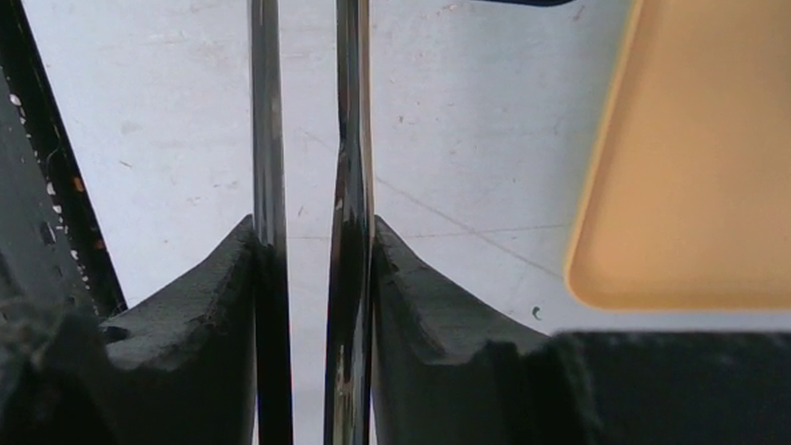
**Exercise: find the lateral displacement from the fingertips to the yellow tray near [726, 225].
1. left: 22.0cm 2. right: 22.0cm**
2

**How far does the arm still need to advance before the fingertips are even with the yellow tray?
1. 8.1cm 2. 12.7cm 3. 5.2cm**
1

